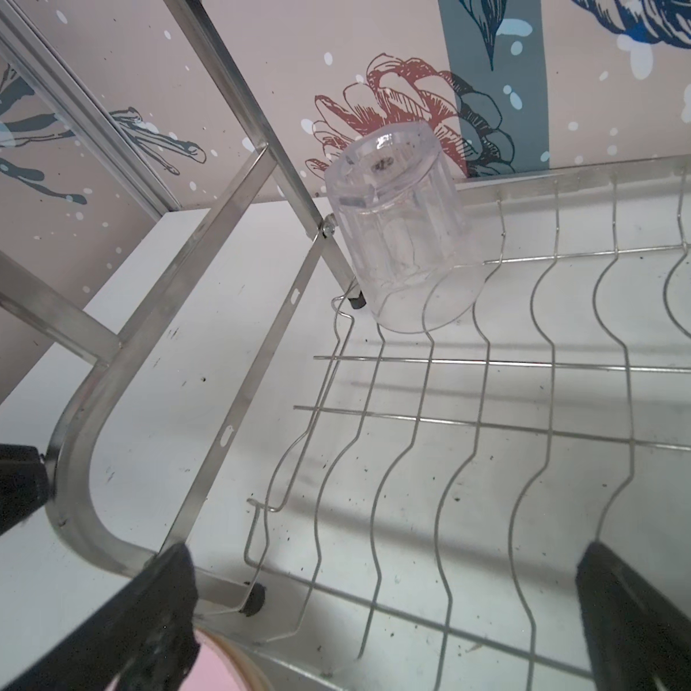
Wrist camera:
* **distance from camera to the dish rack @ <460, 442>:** 25.0cm
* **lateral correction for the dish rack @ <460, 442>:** right
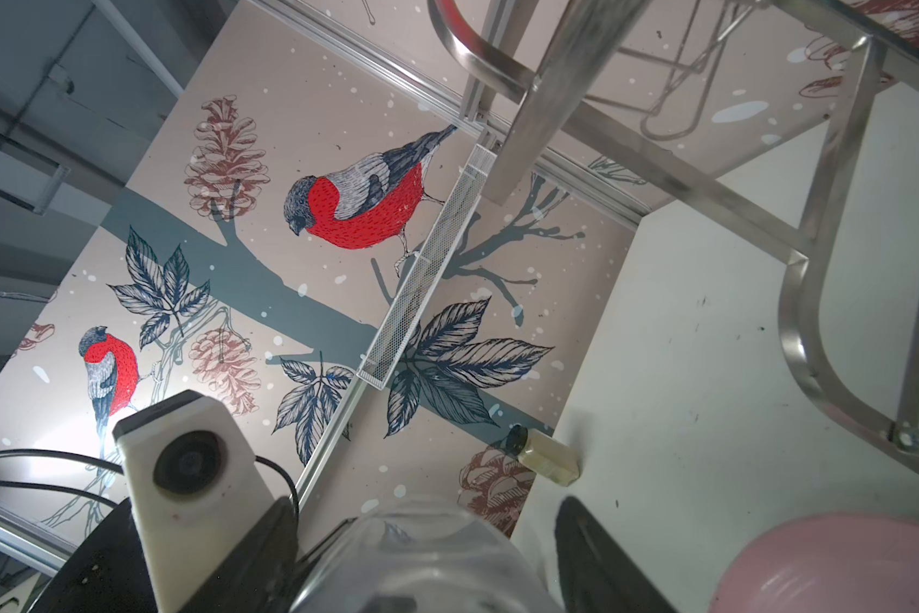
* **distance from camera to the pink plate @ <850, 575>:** 21.7cm
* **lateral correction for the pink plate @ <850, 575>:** right
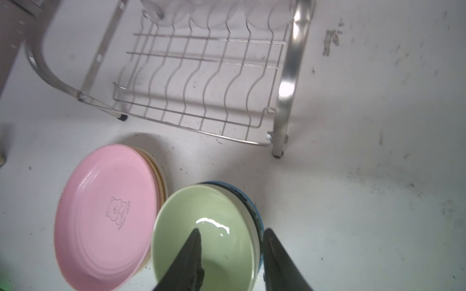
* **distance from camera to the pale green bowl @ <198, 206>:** 19.3cm
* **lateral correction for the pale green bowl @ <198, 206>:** left
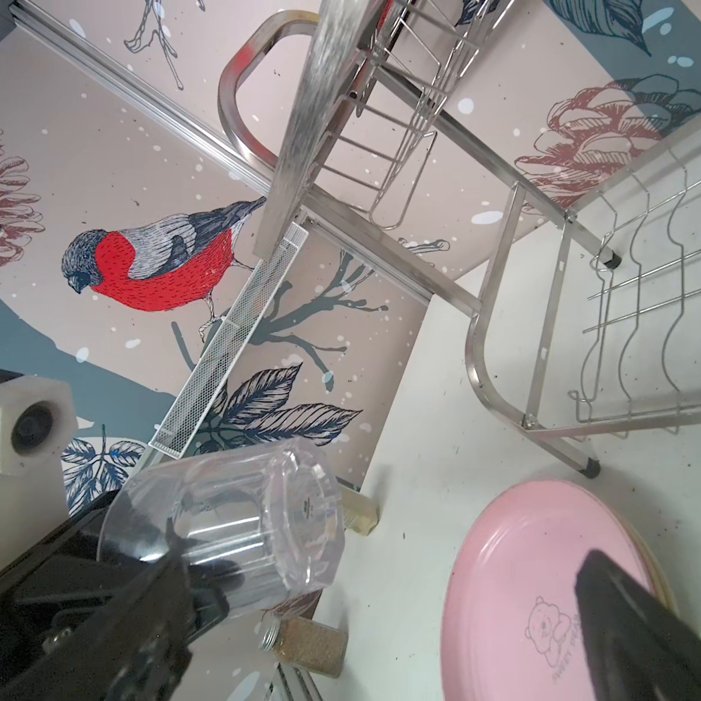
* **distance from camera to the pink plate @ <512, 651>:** 30.8cm
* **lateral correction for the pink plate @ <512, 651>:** right
